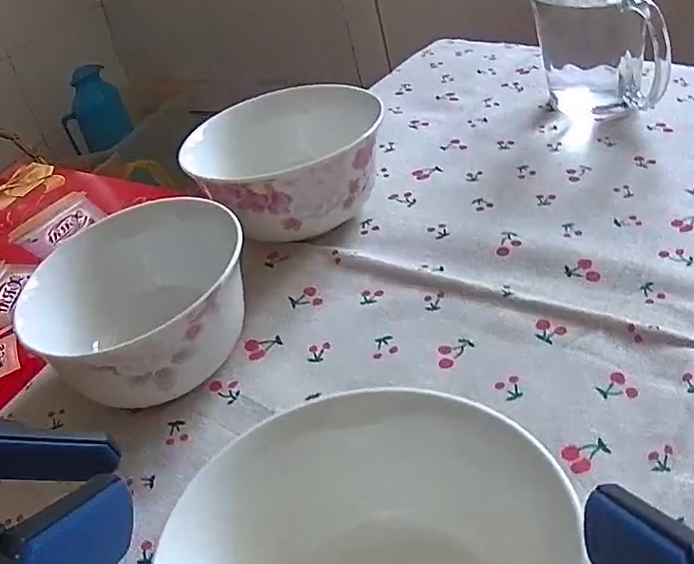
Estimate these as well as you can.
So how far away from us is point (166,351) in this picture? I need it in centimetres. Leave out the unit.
26.5
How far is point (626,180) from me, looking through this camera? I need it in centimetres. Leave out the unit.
36.3
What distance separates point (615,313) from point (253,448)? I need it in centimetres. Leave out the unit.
17.6
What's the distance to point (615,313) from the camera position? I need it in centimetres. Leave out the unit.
28.6
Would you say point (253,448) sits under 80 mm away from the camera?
no
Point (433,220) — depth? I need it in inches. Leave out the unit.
14.4
